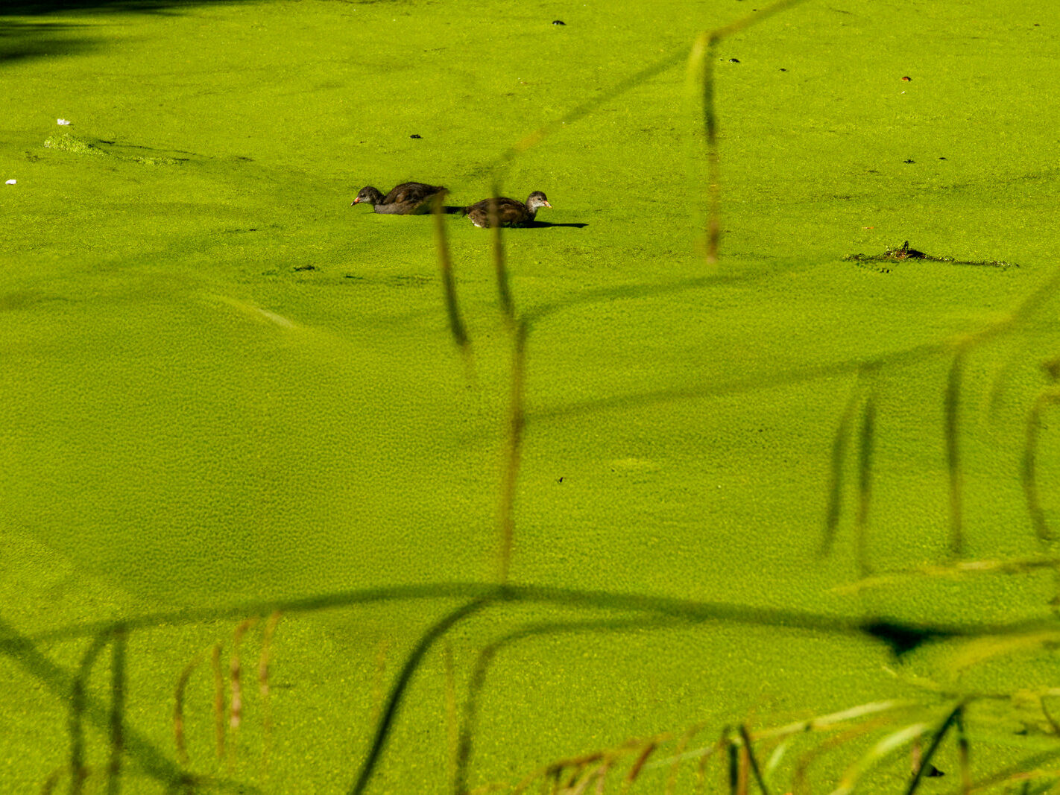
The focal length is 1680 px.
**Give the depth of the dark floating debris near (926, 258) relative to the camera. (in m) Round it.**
4.18 meters.

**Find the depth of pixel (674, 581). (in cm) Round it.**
Its depth is about 318 centimeters.

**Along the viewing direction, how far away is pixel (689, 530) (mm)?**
3286 millimeters or so.

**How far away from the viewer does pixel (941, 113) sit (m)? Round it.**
Pixel (941, 113) sits about 5.52 meters away.

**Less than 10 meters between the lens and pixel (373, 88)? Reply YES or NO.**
YES

